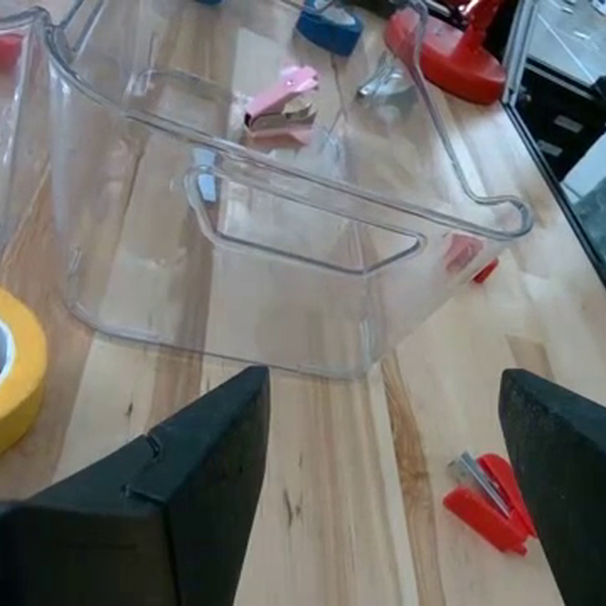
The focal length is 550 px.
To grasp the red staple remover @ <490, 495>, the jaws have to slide right.
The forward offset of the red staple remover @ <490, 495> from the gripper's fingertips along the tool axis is 10.5 cm.
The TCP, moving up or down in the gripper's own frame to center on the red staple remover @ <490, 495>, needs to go 10.7 cm down.
